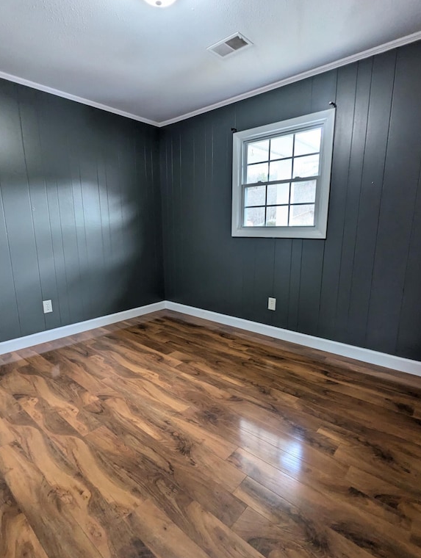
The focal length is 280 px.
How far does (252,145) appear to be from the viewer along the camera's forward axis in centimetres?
301

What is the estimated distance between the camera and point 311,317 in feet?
9.05

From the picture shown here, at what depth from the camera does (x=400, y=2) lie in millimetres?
1731

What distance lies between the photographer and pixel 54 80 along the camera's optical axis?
2.59 meters

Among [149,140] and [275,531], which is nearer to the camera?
[275,531]

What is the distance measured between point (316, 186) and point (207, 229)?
1360mm

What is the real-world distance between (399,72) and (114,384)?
314cm

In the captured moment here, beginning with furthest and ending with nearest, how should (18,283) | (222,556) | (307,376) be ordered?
(18,283)
(307,376)
(222,556)

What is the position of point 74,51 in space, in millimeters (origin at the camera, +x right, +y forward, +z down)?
(-1032, 2168, -1720)

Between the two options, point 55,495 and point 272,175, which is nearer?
point 55,495

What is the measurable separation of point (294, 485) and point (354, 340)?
1600mm

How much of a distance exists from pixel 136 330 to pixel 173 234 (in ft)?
4.59

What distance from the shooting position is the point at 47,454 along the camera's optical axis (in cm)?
144

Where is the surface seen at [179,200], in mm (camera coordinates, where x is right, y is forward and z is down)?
(-406, 3704, -1020)

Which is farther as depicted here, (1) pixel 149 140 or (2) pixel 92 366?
(1) pixel 149 140

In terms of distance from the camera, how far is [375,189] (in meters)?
2.30

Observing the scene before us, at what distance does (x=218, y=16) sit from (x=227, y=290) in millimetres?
2384

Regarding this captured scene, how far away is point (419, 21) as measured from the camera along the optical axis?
1.90 metres

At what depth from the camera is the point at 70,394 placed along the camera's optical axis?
6.48 feet

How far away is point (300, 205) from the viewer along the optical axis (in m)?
2.72

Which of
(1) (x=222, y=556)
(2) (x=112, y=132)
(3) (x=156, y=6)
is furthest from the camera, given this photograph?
(2) (x=112, y=132)

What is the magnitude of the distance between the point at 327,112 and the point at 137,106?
202 centimetres

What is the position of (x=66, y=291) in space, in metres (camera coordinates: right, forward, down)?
(-1.59, 3.06, 0.14)
